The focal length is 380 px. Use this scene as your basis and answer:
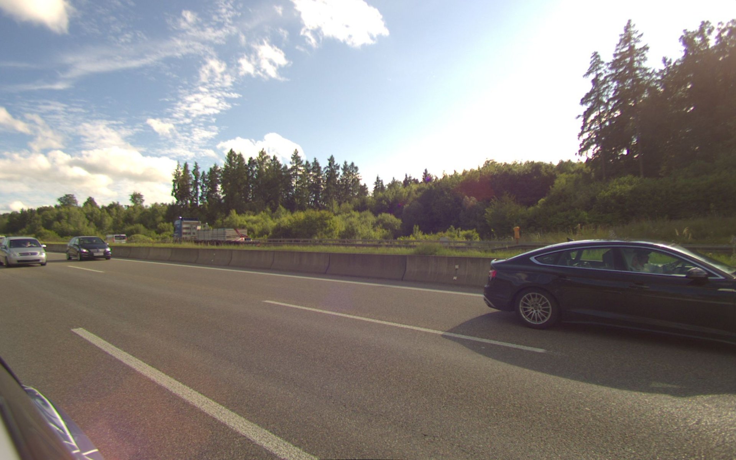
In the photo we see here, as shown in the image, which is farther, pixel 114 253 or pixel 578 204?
pixel 578 204

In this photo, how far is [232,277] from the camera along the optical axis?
14.0m

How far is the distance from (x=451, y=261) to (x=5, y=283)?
596 inches

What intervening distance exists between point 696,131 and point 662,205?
117 ft

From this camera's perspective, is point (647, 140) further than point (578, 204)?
Yes

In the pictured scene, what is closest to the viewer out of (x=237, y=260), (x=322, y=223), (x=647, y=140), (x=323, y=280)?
(x=323, y=280)

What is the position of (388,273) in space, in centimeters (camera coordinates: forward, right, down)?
(1257, 84, 142)

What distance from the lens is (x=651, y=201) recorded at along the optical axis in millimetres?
33425

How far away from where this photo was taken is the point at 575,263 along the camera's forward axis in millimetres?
6678

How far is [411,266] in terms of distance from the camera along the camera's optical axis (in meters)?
12.0

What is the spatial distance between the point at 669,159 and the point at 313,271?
73.2m

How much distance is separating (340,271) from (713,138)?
7055 cm

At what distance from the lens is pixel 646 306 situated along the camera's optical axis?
4.90 meters

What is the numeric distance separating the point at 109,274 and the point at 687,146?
241ft

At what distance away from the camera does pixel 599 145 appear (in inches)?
3027

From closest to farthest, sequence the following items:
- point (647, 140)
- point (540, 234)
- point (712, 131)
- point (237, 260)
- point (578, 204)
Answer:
point (237, 260) → point (540, 234) → point (578, 204) → point (712, 131) → point (647, 140)

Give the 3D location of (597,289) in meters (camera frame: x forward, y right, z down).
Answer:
(5.32, 3.27, 0.82)

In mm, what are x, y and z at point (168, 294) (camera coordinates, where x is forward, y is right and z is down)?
(10010, -5084, 1677)

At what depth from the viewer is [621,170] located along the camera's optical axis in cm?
7115

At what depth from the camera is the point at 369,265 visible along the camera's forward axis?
43.3 ft

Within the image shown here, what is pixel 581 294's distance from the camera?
5.35 meters

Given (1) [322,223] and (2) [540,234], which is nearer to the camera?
(2) [540,234]

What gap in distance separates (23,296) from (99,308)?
3819 mm
